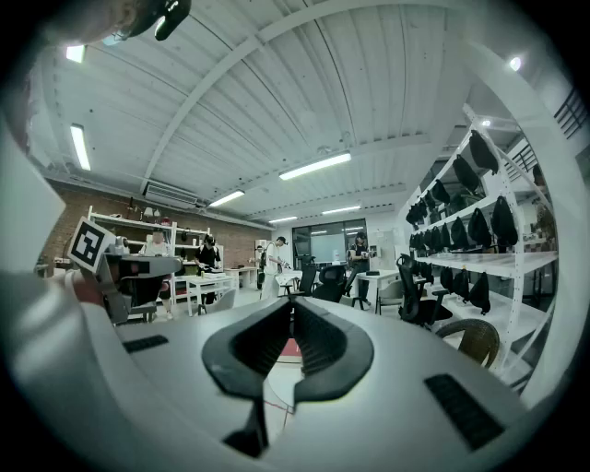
The spot at pixel [214, 273] or the spot at pixel [213, 205]: which one is nearer the camera?

the spot at pixel [214, 273]

Am I right that the spot at pixel [314, 244] is closer to the camera than the spot at pixel [278, 157], or not?

nope

farther from camera: the spot at pixel [302, 287] or the spot at pixel [333, 145]?

the spot at pixel [302, 287]

Next, the distance between the spot at pixel [278, 157] and the spot at pixel [213, 205]. (in feet) No need to be exact.

7 feet

Quick one: depth of the spot at pixel [179, 297] (feet)? No need to be exact.

9 feet

Find the distance between the spot at pixel [214, 273] and the spot at pixel [302, 287]. (in feet) No need to be exact.

6 feet

